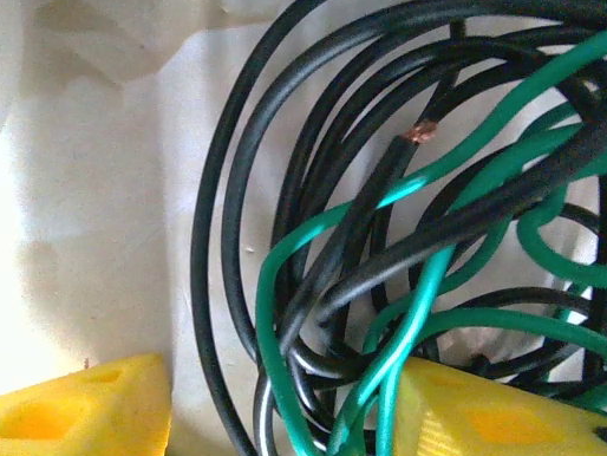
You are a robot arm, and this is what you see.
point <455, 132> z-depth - 107 mm
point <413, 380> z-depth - 81 mm
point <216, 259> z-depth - 96 mm
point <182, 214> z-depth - 93 mm
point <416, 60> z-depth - 85 mm
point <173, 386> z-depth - 95 mm
